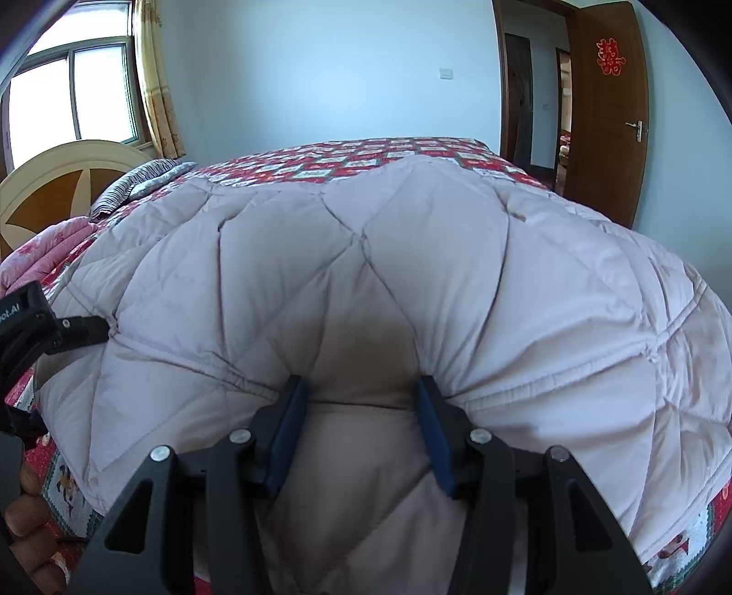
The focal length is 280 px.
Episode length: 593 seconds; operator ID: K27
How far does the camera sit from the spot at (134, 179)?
It's roughly 37.9 in from the lens.
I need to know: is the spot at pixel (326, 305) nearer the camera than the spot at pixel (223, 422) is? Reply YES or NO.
NO
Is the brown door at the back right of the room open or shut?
Open
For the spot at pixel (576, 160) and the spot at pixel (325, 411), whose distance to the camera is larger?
The spot at pixel (576, 160) is further.
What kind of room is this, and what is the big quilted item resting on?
It is a bedroom, and the quilted item is resting on a bed with a red patterned cover.
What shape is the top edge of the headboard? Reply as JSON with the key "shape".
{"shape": "curved"}
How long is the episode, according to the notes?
The episode is 593 seconds long.
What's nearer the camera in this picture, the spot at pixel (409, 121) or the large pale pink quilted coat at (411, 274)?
The large pale pink quilted coat at (411, 274), it seems.
